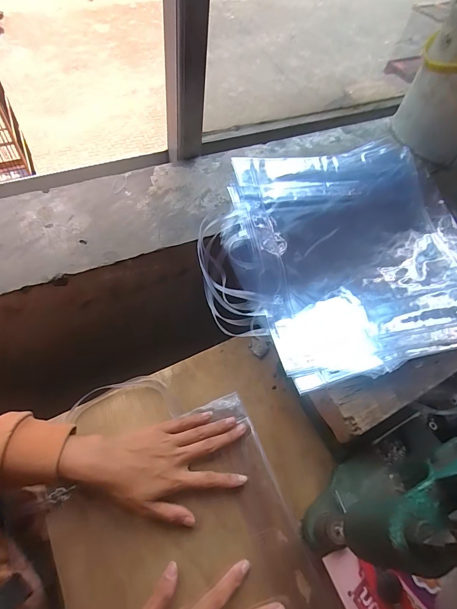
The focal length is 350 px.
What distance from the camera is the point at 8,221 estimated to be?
428 millimetres

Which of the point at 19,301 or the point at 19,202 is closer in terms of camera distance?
the point at 19,301

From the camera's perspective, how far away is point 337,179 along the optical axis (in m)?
0.507

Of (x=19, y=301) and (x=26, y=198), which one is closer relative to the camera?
(x=19, y=301)

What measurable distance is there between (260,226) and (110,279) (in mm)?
204

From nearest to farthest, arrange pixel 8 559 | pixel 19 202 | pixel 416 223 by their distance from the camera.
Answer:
pixel 8 559 < pixel 19 202 < pixel 416 223

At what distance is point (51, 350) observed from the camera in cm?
50.4

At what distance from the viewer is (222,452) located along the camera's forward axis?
42.1 cm

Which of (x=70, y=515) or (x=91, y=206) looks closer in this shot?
(x=70, y=515)

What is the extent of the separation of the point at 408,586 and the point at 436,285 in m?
0.327

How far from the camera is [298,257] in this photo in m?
0.464

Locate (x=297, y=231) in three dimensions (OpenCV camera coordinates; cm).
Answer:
(9.3, -10.0, 47.4)

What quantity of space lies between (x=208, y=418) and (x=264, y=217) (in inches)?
10.27

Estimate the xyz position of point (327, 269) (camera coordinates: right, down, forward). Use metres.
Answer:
(0.131, -0.048, 0.470)

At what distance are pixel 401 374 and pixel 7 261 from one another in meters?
0.474

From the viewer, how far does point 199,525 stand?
0.391 metres

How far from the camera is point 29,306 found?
41.8 centimetres

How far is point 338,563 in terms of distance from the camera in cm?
35.0

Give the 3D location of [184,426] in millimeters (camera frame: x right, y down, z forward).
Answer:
(-52, 142, 417)

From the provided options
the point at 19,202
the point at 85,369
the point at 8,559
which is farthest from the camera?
the point at 85,369

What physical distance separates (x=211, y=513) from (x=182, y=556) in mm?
48

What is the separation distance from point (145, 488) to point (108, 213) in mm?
334

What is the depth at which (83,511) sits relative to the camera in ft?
1.263
